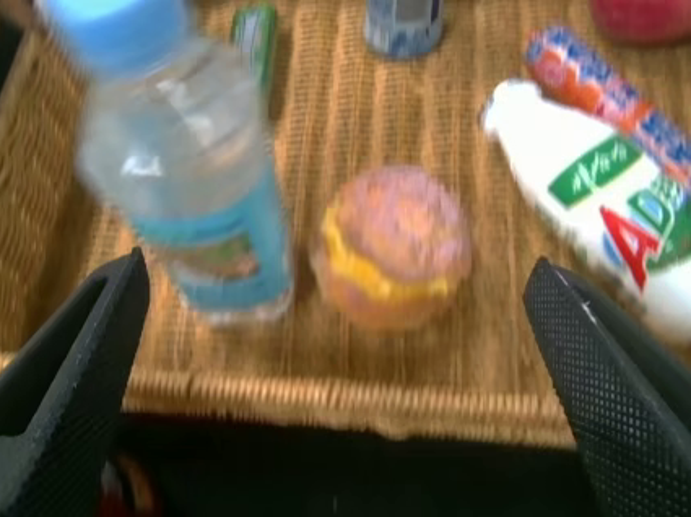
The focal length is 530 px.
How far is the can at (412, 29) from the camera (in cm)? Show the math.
Physical size ≈ 4.7 cm
Edges: (365, 29), (443, 29)
Apparent size = 443 − 365 = 78 px
Distance from the camera = focal length × physical size / apparent size = 530 × 4.7 / 78 = 31.9 cm
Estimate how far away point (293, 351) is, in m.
0.27
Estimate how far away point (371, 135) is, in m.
0.32
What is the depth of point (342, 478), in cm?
25.1
